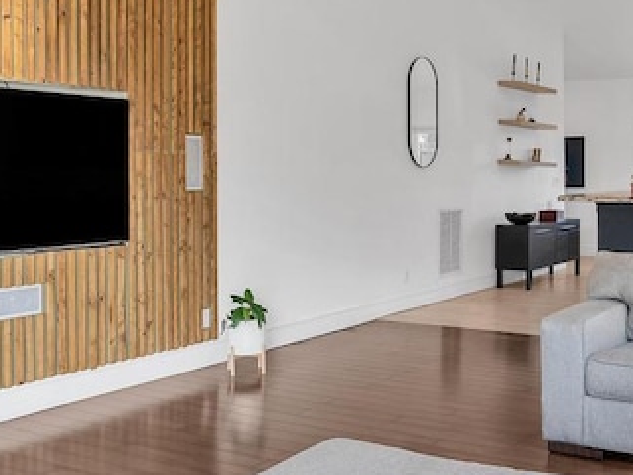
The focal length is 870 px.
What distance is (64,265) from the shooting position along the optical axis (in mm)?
4845

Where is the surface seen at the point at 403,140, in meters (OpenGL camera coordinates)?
(0.76, 0.84, -7.52)

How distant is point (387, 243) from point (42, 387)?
3377 millimetres

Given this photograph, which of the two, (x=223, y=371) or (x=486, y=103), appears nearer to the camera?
(x=223, y=371)

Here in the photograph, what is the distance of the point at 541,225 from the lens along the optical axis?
8922mm

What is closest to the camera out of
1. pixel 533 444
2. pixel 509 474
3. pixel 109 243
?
pixel 509 474

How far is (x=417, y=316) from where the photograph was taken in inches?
288

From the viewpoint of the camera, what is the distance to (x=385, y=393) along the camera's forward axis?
4.83 metres

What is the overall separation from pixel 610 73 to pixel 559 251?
3.73m

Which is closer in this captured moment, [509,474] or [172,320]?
[509,474]

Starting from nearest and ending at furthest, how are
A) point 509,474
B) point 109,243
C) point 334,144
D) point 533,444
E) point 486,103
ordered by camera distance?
point 509,474
point 533,444
point 109,243
point 334,144
point 486,103

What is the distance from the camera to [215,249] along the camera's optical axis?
5.74 m

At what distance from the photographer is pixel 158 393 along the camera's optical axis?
504 cm

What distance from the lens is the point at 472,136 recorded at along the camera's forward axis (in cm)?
854

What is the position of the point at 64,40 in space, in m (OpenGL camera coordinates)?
(-1.33, 1.05, -4.74)

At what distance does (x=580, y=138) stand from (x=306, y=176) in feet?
23.3

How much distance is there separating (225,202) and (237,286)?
579 mm

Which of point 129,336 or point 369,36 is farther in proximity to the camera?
point 369,36

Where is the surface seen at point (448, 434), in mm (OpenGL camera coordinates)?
(611, -904, -4033)

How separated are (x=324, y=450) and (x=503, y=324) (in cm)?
463

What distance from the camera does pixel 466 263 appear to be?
853 centimetres

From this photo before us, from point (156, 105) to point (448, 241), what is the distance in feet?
12.4

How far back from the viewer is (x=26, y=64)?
4.57 m
